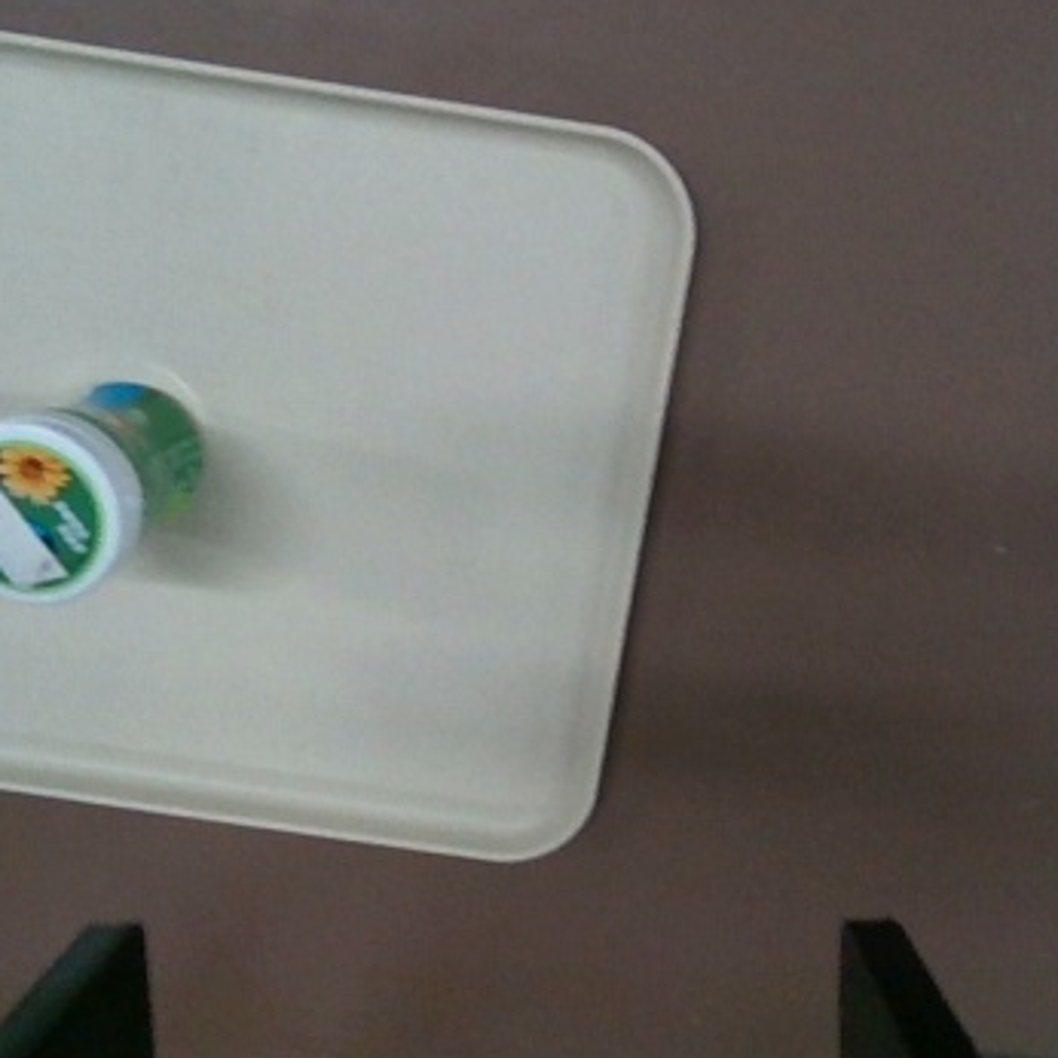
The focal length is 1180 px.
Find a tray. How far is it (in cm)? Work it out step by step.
Pixel: (408, 374)
Edges: (27, 789), (146, 58)
Size in the image = sqrt((146 - 27)^2 + (789 - 58)^2) = 741 px
Real size ≈ 27.3 cm
Distance = focal length * real size / size in the image = 1180 * 27.3 / 741 = 43.5 cm
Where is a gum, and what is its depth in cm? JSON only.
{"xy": [41, 503], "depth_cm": 32.6}
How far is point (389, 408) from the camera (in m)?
0.412
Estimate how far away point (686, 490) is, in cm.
42.1
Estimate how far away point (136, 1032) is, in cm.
13.6
